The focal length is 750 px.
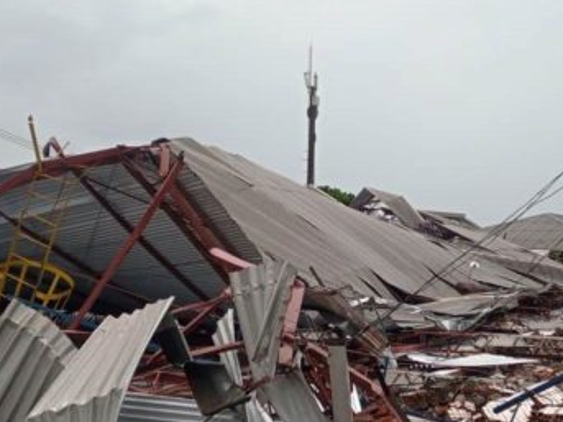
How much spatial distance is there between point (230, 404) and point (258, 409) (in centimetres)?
124

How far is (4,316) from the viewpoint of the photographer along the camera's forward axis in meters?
5.35

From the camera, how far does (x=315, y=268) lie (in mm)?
11490

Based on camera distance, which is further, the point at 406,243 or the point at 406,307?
the point at 406,243

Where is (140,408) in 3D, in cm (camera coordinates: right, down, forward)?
(-95, 134, 517)

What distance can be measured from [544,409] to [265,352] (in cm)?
355

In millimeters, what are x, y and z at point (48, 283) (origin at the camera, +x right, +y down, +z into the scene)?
(-2624, 830, 8839)

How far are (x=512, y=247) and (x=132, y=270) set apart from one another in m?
20.7

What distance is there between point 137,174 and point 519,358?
5.53 meters

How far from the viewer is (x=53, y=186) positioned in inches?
267

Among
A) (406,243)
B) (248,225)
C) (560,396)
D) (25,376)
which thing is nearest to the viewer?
(25,376)

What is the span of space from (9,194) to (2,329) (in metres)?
1.80

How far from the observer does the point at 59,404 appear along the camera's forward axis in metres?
4.36

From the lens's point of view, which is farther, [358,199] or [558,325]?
[358,199]

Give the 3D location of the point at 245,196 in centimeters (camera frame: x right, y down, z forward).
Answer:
(-57, -23, 1248)

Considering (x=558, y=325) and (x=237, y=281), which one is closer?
(x=237, y=281)

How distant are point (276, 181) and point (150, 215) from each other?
10827mm

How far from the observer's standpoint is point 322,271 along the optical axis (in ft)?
38.2

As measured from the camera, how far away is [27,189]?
22.0 feet

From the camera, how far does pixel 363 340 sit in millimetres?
7417

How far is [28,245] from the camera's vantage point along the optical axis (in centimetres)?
795

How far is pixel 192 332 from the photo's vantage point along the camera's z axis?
7.72 metres

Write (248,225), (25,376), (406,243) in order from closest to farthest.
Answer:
(25,376) < (248,225) < (406,243)
